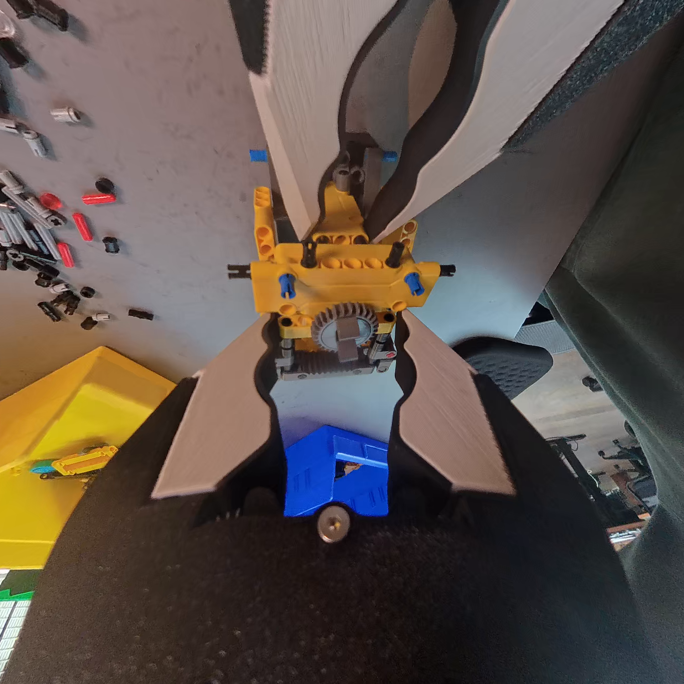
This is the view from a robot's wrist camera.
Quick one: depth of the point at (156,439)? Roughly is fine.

7 cm

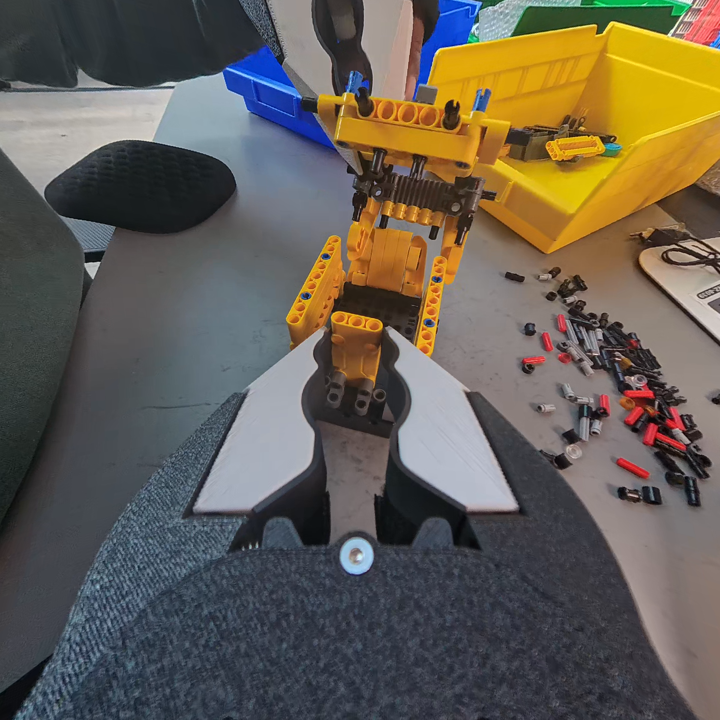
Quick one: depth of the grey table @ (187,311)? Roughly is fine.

24 cm

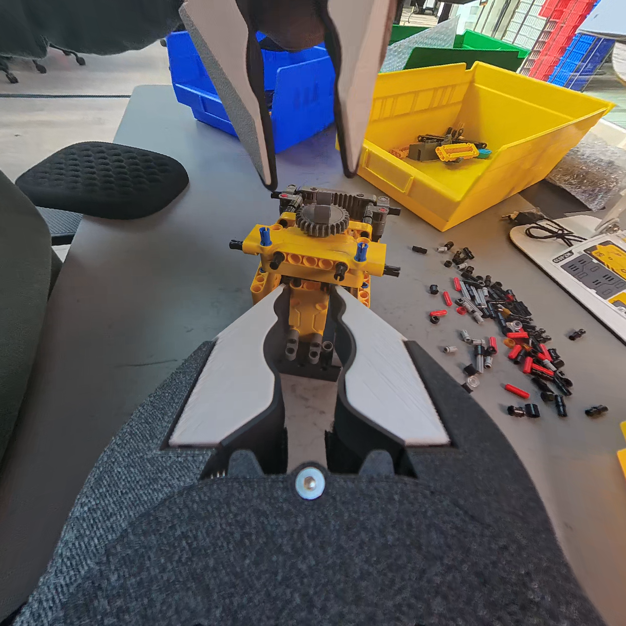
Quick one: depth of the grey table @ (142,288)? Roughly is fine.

24 cm

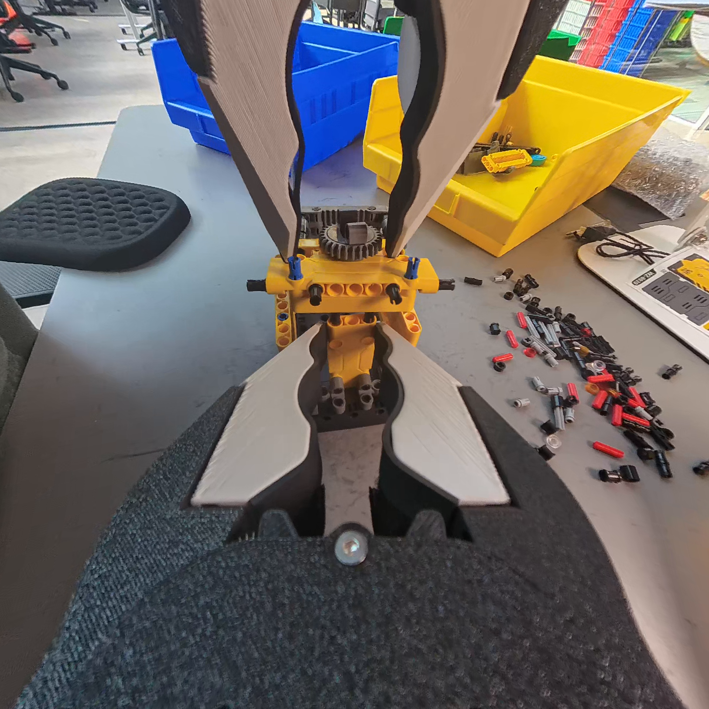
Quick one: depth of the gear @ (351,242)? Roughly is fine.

13 cm

